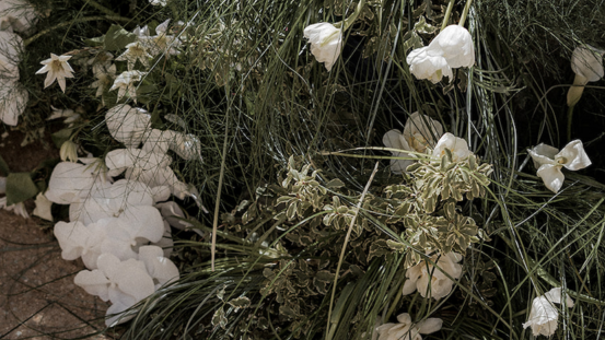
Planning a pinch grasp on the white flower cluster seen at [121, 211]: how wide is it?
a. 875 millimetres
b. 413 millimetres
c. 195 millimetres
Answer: c
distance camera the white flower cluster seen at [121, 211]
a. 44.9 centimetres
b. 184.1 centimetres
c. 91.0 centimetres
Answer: b
